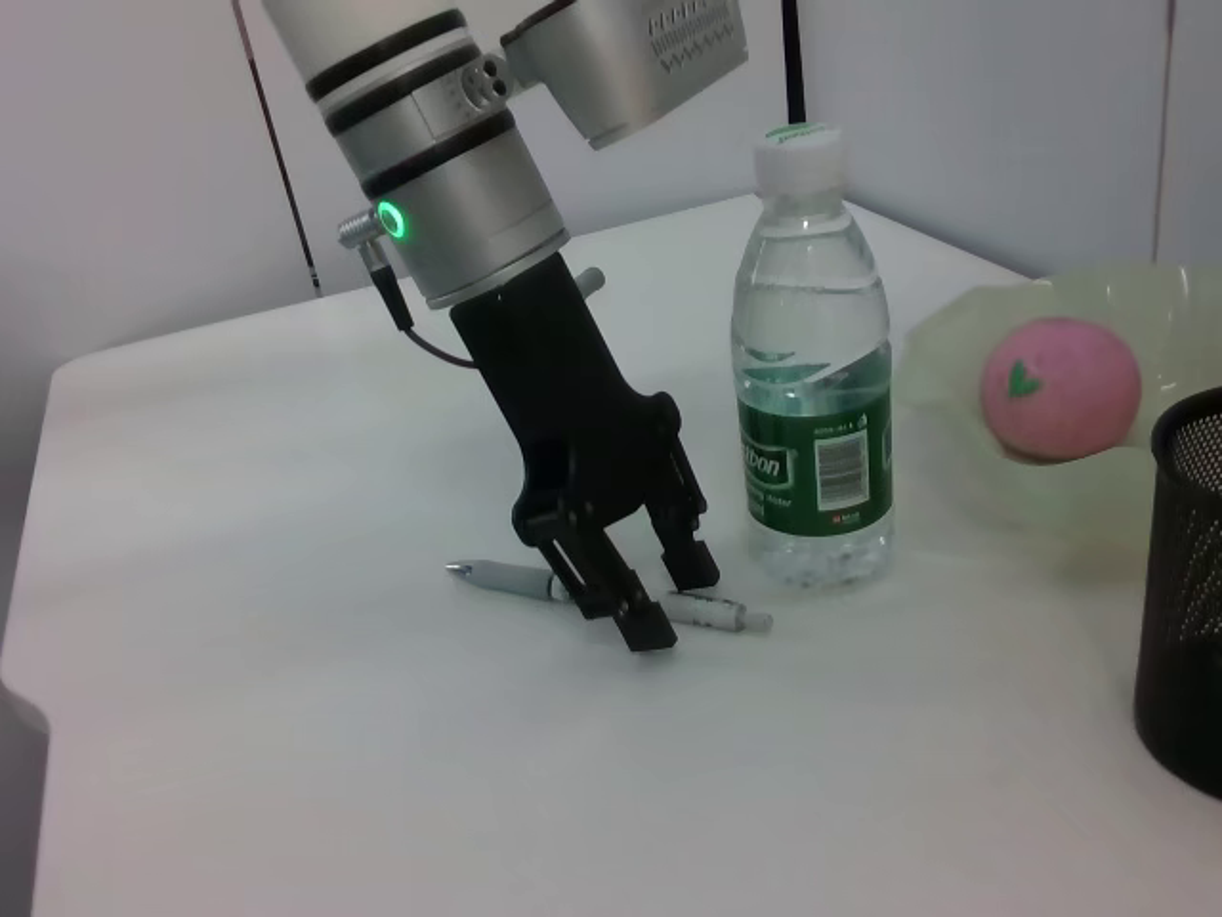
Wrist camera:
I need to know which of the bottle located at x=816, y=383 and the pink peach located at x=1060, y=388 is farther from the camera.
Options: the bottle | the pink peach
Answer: the pink peach
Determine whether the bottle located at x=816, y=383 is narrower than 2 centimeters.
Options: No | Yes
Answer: No
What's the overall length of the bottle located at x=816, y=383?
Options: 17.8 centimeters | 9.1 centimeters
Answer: 17.8 centimeters
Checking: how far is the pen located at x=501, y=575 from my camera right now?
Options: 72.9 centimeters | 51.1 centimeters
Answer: 51.1 centimeters
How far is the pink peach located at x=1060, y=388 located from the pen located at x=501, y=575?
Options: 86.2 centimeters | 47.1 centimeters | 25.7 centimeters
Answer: 25.7 centimeters
